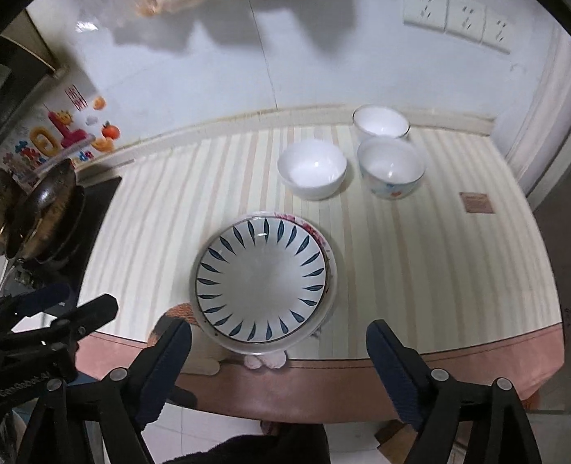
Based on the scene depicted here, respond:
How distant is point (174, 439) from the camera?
2.806 feet

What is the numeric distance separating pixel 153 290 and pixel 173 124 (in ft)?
1.378

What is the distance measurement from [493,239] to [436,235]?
135 millimetres

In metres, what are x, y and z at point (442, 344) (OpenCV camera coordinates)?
(0.237, 0.163, 0.298)

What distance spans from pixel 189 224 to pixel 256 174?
0.168 meters

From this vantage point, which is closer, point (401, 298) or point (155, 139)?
point (401, 298)

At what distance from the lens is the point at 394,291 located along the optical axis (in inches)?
13.96

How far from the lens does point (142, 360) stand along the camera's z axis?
0.229 feet

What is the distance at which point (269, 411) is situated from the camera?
0.960 ft

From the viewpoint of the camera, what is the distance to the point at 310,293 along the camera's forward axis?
343 millimetres

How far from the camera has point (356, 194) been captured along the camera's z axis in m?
0.451

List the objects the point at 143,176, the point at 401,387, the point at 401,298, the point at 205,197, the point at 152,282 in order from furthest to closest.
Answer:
1. the point at 143,176
2. the point at 205,197
3. the point at 152,282
4. the point at 401,298
5. the point at 401,387

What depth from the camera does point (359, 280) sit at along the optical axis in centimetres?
37.2

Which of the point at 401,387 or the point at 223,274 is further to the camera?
the point at 223,274

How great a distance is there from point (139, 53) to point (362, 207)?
568mm

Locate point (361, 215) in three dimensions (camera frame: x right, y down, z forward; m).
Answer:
(0.132, -0.029, 0.427)

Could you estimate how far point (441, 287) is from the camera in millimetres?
344

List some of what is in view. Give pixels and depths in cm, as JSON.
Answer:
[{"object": "pale glossy tiled wall", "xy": [279, 58], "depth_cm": 42.9}]
